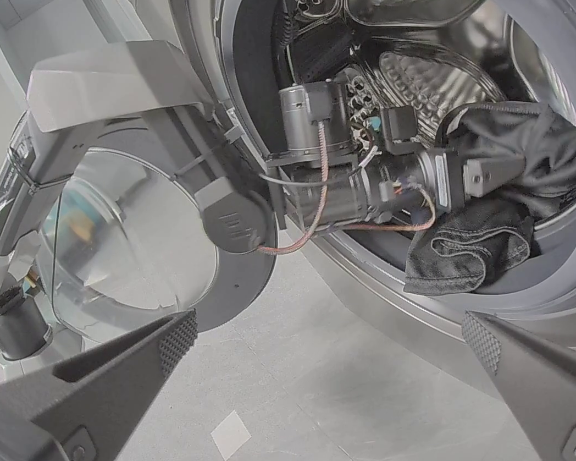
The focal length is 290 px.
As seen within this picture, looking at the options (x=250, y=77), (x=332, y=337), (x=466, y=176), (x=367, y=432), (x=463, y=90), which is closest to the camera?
(x=466, y=176)

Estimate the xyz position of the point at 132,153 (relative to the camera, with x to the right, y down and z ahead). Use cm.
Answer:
(-19.1, -8.6, 32.1)

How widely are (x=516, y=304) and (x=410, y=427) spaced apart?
40.0 centimetres

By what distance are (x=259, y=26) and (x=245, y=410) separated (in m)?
0.746

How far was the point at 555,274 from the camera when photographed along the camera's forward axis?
0.407 feet

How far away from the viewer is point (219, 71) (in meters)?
0.268

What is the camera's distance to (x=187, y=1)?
20.0 cm

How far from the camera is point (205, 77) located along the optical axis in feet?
0.978

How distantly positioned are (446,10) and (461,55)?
6.7 cm

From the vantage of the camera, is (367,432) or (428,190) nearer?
(428,190)

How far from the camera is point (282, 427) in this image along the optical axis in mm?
568

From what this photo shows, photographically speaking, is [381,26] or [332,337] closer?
[381,26]

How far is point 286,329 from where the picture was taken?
0.758m

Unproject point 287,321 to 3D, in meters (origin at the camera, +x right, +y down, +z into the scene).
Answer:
(-0.005, 0.246, 0.775)

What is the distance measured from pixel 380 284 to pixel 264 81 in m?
0.275

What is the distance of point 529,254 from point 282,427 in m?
0.586

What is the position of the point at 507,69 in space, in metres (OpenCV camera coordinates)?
(0.276, -0.193, 0.256)

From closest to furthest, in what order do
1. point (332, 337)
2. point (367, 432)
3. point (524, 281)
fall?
point (524, 281)
point (367, 432)
point (332, 337)

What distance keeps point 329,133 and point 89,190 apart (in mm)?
346

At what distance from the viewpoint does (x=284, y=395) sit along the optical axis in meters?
0.621

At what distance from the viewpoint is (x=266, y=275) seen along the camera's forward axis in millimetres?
453

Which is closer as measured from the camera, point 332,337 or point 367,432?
point 367,432

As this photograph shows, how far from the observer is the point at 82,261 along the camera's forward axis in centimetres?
43.7
